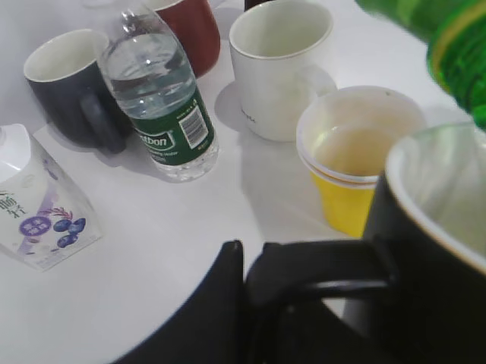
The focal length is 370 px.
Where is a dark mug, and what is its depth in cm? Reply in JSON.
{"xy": [72, 84], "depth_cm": 31.3}
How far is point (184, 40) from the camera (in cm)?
38.6
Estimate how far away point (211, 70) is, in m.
0.431
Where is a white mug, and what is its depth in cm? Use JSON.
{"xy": [276, 65], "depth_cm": 27.3}
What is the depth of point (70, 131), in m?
0.346
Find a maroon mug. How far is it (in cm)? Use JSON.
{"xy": [193, 31], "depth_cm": 38.8}
